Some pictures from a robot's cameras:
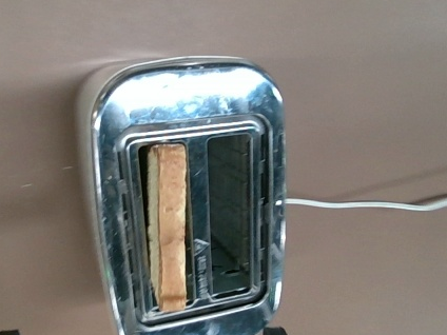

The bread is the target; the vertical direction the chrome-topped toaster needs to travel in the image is down.
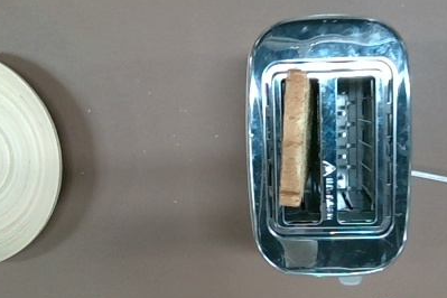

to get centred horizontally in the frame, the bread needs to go left.
